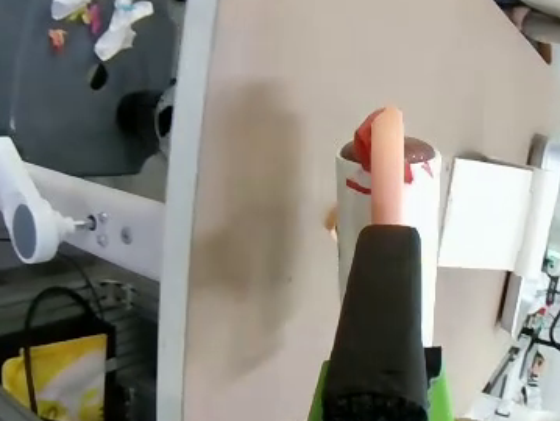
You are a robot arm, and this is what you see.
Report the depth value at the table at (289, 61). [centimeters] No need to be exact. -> It's 25 centimeters away.
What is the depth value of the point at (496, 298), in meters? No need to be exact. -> Its depth is about 0.84 meters.
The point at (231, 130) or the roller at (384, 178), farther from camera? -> The point at (231, 130) lies farther out.
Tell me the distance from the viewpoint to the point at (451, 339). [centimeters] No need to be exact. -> Around 64 centimeters.
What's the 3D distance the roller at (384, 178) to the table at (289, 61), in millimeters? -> roughly 100 millimeters
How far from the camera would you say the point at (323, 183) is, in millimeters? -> I'd say 304 millimeters.
